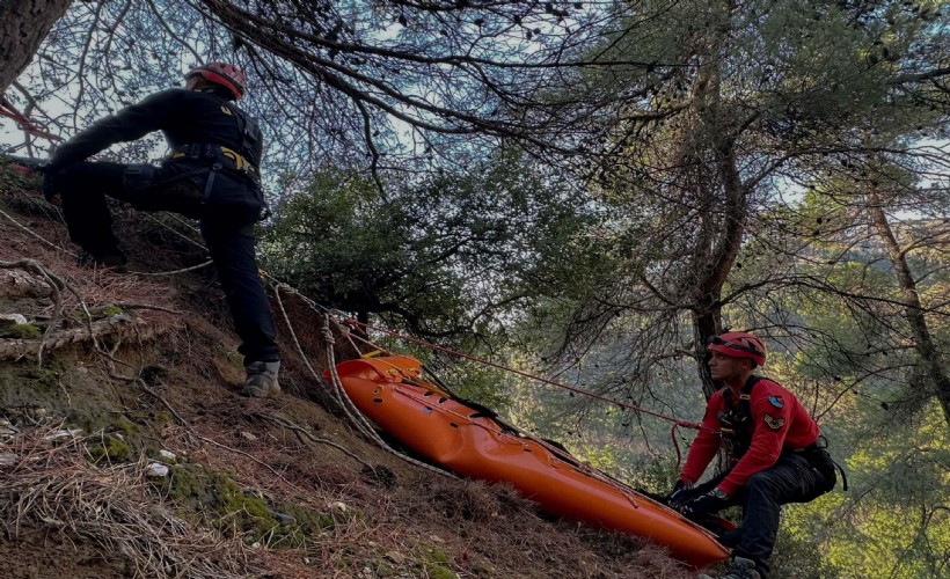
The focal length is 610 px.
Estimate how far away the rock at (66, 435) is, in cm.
199.4
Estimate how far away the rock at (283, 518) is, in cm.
221.5
